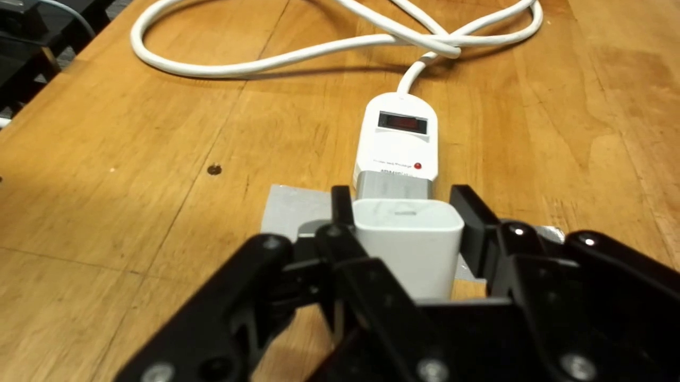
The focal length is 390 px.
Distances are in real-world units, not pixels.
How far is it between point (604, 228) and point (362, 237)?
7.81 inches

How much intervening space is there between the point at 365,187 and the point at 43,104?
0.251 meters

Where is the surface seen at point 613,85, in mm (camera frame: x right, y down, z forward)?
(250, -100, 359)

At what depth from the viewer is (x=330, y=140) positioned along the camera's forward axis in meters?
0.290

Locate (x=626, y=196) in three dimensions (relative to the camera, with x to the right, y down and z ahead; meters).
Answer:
(0.202, 0.002, 0.277)

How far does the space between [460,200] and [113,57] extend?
31.9 cm

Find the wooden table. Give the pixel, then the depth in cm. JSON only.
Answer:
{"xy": [133, 159], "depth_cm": 26.5}

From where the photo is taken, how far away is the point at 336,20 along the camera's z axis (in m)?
0.392

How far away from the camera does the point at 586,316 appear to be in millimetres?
79

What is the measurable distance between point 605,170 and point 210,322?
309 mm

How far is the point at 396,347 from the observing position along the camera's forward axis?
0.071m

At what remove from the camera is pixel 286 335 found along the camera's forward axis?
0.660 feet

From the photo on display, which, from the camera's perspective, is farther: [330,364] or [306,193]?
[306,193]

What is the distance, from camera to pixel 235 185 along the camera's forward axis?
0.258 m

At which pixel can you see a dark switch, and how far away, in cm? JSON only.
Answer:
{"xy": [403, 122], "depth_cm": 25.8}

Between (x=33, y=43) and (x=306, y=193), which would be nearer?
(x=306, y=193)

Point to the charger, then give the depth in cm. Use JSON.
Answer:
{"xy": [411, 239], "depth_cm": 14.9}

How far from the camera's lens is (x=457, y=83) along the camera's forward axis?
1.129ft

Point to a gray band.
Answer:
(394, 186)

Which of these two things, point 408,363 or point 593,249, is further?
point 593,249

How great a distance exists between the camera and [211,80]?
32.3cm
